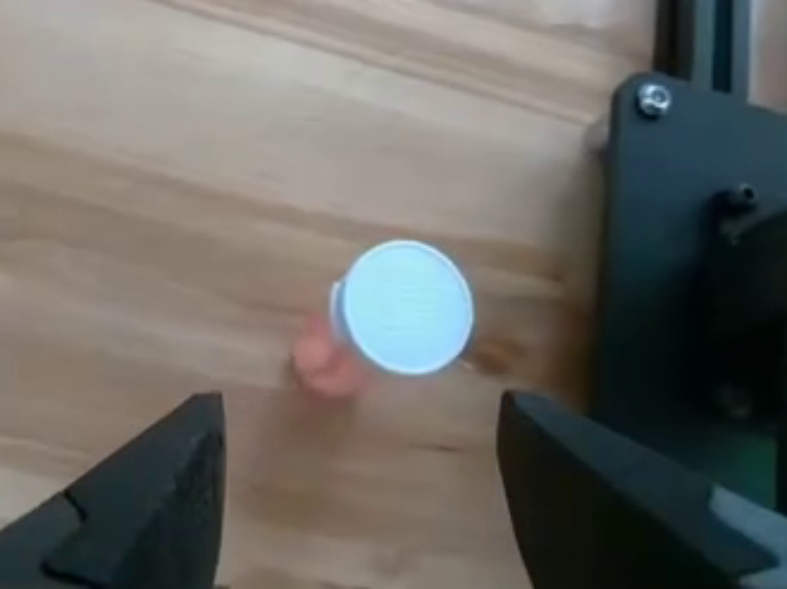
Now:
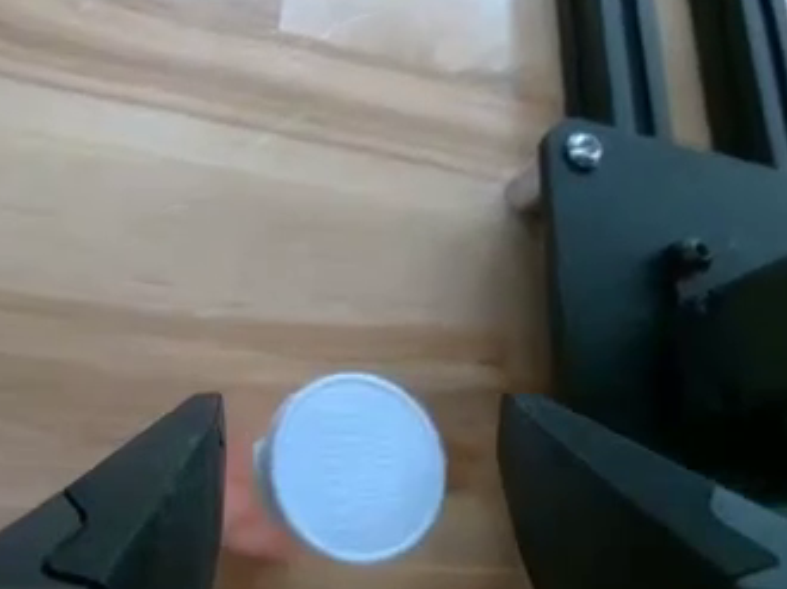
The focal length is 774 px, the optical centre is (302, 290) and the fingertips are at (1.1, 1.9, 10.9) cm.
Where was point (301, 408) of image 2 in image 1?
[370, 261]
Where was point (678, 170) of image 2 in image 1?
[742, 124]
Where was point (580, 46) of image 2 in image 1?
[675, 5]
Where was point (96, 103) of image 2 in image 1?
[239, 33]
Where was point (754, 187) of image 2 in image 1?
out of view
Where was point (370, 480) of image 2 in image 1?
[413, 319]
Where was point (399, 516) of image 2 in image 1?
[432, 346]
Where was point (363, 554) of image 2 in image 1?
[405, 368]
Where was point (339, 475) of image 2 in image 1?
[391, 312]
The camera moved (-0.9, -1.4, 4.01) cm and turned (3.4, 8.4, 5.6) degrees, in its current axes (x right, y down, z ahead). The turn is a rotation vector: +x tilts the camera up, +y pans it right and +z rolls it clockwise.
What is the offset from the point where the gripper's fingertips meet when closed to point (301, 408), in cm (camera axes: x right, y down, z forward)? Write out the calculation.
In image 1: (370, 261)
Lens distortion: small
With the camera's turn undone = (370, 261) rotated by (-3.4, -8.4, -5.6) degrees = (256, 306)
Disparity in y = 306 - 408 = -102 px
Pixels from centre = 306 - 290 = 16 px
Depth = (focal length * move down - pixels from centre * move ahead) / disparity = (774 * (-1.4) - 16 * 4.01) / (-102) = (-1083.6 - 64.16) / (-102) = -1147.76 / (-102) = 11.3 cm
Right of the camera = (x - centre x) * depth / focal length = (301 - 302) * 11.3 / 774 = 0.0 cm
Down from the camera = (y - centre y) * depth / focal length = (408 - 290) * 11.3 / 774 = 1.7 cm
From the fingertips = (right, down, depth) - fingertips = (0.0, 1.7, 11.3) - (1.1, 1.9, 10.9) = (-1.1, -0.2, 0.4) cm
Would the fingertips close on that exact spot? yes
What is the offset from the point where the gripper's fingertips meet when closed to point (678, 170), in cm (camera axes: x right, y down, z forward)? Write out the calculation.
In image 1: (742, 124)
Lens distortion: small
With the camera's turn undone = (742, 124) rotated by (-3.4, -8.4, -5.6) degrees = (584, 147)
Disparity in x = 584 - 678 = -94 px
Pixels from centre = 584 - 302 = 282 px
Depth = (focal length * move right - pixels from centre * move ahead) / disparity = (774 * (-0.9) - 282 * 4.01) / (-94) = (-696.6 - 1130.82) / (-94) = -1827.42 / (-94) = 19.4 cm
Right of the camera = (x - centre x) * depth / focal length = (678 - 302) * 19.4 / 774 = 9.4 cm
Down from the camera = (y - centre y) * depth / focal length = (170 - 290) * 19.4 / 774 = -3.0 cm
From the fingertips = (right, down, depth) - fingertips = (9.4, -3.0, 19.4) - (1.1, 1.9, 10.9) = (8.3, -4.9, 8.5) cm
Would the fingertips close on that exact spot? no
